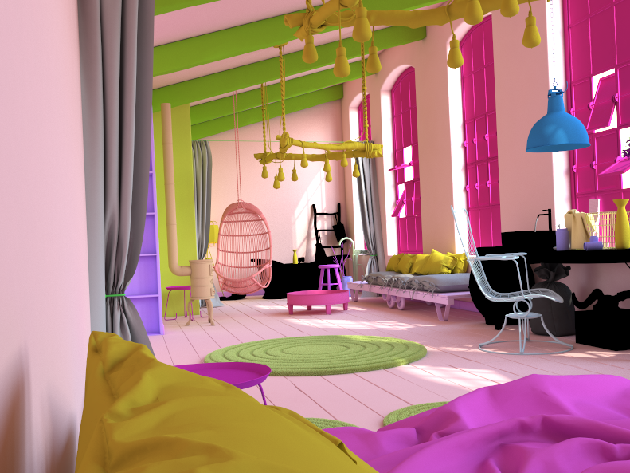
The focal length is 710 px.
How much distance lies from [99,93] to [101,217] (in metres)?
0.62

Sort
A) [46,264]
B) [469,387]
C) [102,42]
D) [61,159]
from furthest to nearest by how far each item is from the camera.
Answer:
[469,387] > [102,42] > [61,159] > [46,264]

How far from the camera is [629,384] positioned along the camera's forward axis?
8.51 feet

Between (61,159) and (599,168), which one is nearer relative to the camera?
(61,159)

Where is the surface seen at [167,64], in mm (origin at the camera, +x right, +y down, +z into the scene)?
(-1531, -1786, 7319)

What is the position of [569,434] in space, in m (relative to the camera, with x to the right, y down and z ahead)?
(0.69, 0.54, 1.95)

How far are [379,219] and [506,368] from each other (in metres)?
7.37

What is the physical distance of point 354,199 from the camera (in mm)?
13882

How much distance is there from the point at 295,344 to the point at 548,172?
3.27 metres

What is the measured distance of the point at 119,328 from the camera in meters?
3.49

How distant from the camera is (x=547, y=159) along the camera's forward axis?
7.48 m

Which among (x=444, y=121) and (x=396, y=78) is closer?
(x=444, y=121)

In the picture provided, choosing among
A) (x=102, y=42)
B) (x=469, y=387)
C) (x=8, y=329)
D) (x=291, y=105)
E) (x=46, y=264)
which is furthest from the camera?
(x=291, y=105)

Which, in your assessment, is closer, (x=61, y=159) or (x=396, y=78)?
(x=61, y=159)

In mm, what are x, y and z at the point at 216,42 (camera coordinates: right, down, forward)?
(-1043, -2039, 7453)

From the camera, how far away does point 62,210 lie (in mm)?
2188

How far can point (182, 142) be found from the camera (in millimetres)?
10300

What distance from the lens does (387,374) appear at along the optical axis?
510cm

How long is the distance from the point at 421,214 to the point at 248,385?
8230 mm

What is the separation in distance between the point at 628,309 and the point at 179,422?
20.0 feet

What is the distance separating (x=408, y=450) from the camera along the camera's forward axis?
190 centimetres

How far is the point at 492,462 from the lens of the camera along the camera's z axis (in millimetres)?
1817

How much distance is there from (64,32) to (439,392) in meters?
3.06
